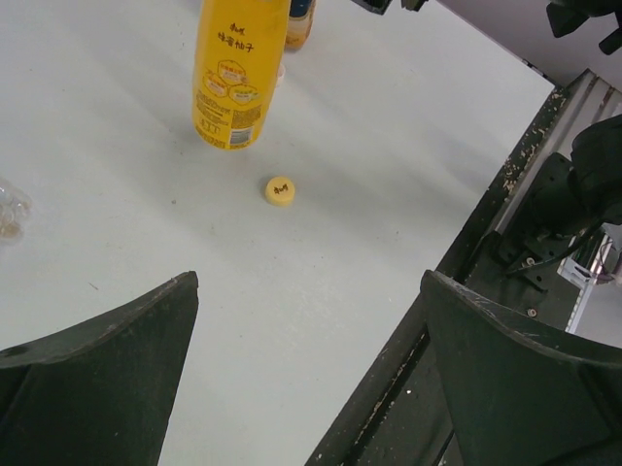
[request] A laser rangefinder at the camera fires one pulse that strikes both the yellow bottle at (240, 39) and the yellow cap at (279, 189). Does the reflection off the yellow bottle at (240, 39) come back later?
[reply] no
[request] Suppose a sound pulse were emitted from the camera. Which would it hit sooner, the yellow cap at (279, 189) or the yellow bottle at (240, 39)?
[reply] the yellow bottle
[request] In an image editor, if I drag the gripper horizontally until it overlaps the yellow bottle at (240, 39), which direction, right or left, do I drag?
[reply] left
